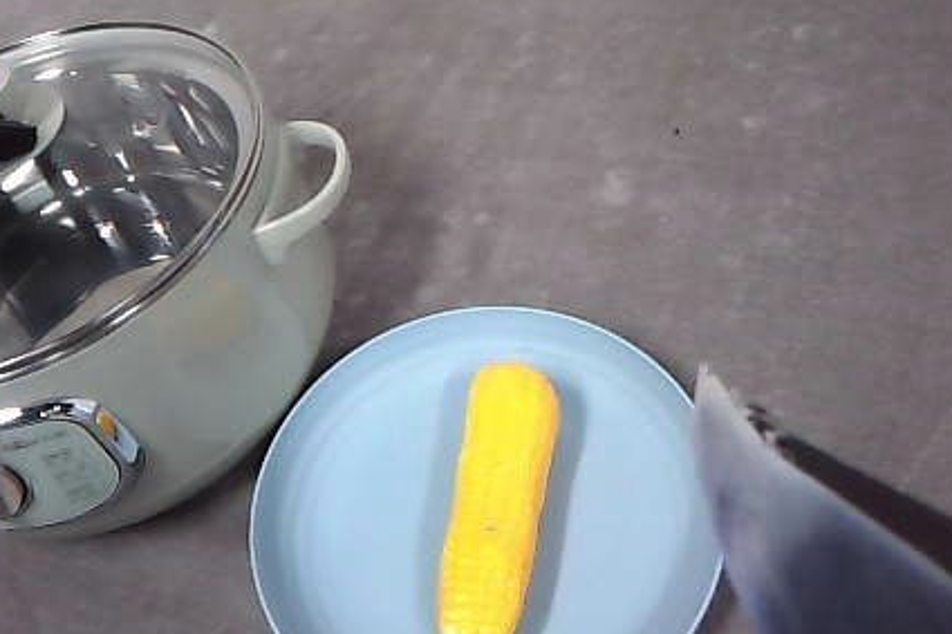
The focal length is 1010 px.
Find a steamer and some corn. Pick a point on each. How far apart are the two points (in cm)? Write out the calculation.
Steamer: pixel (227, 299), depth ≈ 42.1 cm
Corn: pixel (498, 509), depth ≈ 40.2 cm
Gap across the image ≈ 13.8 cm
Depth gap = 42.1 − 40.2 = 1.9 cm
Distance = √(gap across the image² + depth gap²) = √(13.8² + 1.9²) = 13.9 cm
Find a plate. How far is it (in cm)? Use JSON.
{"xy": [337, 523], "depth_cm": 45.0}
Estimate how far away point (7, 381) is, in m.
0.385
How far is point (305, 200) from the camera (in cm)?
45.5
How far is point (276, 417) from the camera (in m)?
0.470
